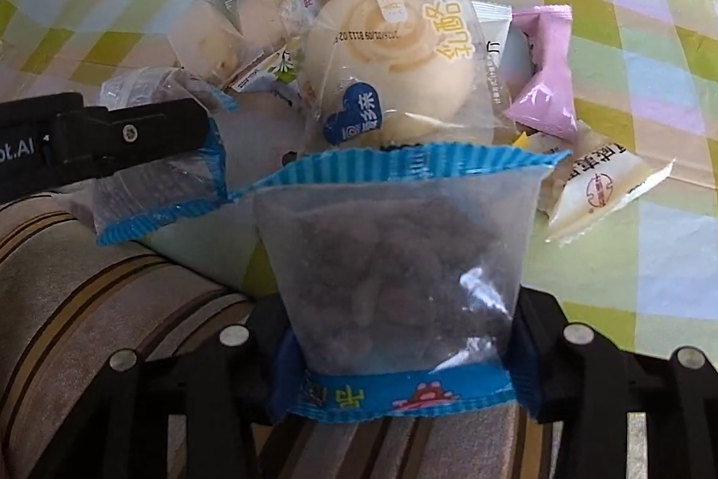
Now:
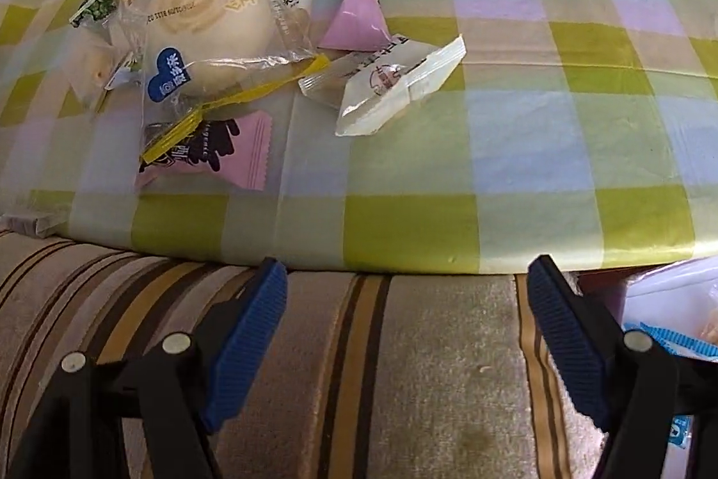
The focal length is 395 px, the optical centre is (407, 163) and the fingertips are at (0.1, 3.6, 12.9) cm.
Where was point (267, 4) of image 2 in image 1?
[481, 60]
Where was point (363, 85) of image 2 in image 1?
[580, 191]
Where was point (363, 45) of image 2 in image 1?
[550, 127]
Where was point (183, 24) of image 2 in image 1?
[379, 55]
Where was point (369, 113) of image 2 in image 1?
[581, 223]
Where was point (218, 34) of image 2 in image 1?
[421, 82]
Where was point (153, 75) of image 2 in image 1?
[335, 110]
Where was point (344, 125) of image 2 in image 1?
[552, 232]
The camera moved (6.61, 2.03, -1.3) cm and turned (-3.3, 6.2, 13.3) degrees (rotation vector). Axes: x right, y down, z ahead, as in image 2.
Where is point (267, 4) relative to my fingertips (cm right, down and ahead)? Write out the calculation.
Same point in image 1: (481, 60)
Lens distortion: too large to triangulate
Estimated depth ≈ 16.1 cm
Right of the camera ≈ -6.4 cm
Down from the camera ≈ -7.2 cm
From the fingertips = (right, down, depth) - fingertips = (-6.4, -7.2, 16.1) - (0.1, 3.6, 12.9) = (-6.5, -10.8, 3.2) cm
Between the fingers? no
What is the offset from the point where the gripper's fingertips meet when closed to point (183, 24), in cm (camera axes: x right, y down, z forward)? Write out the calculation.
Same point in image 1: (379, 55)
Lens distortion: too large to triangulate
Estimated depth ≈ 14.5 cm
Right of the camera ≈ -9.8 cm
Down from the camera ≈ -6.1 cm
From the fingertips = (right, down, depth) - fingertips = (-9.8, -6.1, 14.5) - (0.1, 3.6, 12.9) = (-9.9, -9.7, 1.6) cm
Between the fingers? no
